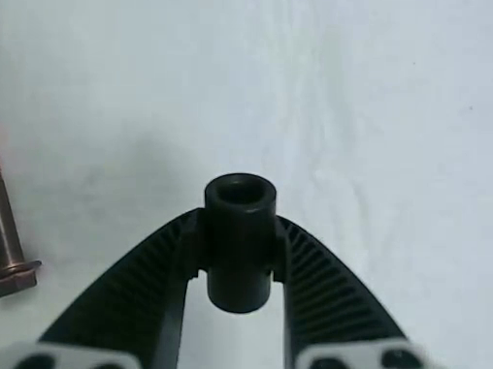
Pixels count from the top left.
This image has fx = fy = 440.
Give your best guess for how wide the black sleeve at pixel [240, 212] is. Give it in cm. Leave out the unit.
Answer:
2.4
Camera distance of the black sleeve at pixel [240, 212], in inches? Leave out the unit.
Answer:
4.7
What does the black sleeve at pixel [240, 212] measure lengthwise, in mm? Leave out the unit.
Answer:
43
